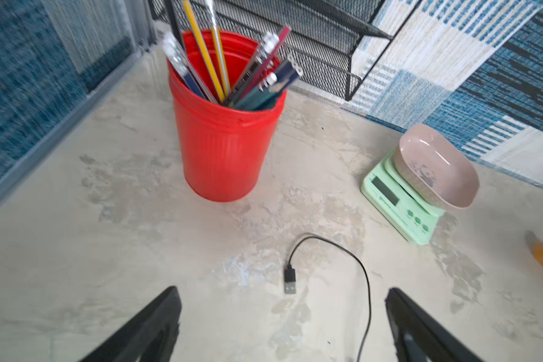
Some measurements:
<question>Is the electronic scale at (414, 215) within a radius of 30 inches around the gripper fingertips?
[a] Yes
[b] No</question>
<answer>[a]</answer>
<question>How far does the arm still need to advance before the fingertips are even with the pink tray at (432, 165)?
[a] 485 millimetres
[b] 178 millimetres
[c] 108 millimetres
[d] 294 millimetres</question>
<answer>[d]</answer>
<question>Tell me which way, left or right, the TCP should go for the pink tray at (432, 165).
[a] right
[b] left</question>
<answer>[a]</answer>
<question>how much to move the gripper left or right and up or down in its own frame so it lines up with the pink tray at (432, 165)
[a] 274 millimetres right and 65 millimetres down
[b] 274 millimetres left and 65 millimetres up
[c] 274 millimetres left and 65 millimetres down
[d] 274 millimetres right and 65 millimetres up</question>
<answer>[a]</answer>
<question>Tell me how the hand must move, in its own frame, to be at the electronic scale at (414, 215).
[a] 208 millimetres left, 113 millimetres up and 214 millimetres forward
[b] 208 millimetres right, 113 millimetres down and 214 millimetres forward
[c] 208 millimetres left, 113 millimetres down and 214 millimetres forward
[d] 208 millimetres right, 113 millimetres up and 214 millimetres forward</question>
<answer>[b]</answer>
